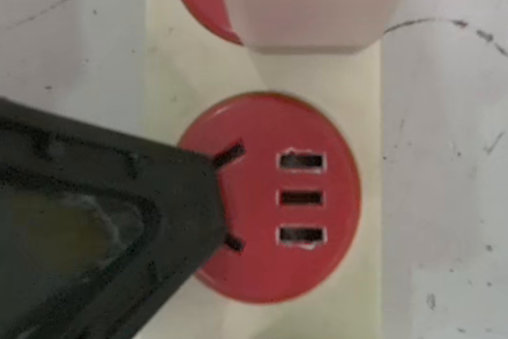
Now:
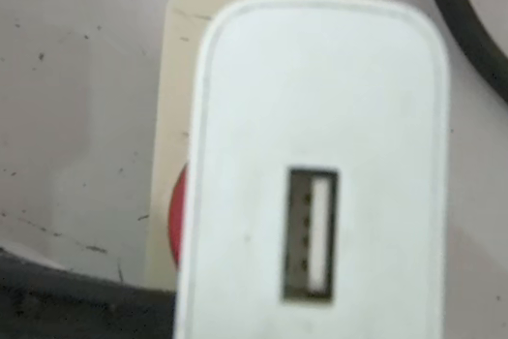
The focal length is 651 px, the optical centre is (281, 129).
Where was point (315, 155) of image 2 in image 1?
moved
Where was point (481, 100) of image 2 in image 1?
out of view
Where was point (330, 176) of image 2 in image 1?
moved
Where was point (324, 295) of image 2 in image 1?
moved
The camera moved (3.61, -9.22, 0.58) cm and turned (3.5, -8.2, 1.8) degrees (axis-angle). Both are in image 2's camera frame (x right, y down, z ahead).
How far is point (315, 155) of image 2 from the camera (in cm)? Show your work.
In image 1: it moved, so can't triangulate
Estimated depth ≈ 6.7 cm
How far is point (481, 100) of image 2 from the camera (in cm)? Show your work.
In image 1: out of view, so can't triangulate
Estimated depth ≈ 15.4 cm
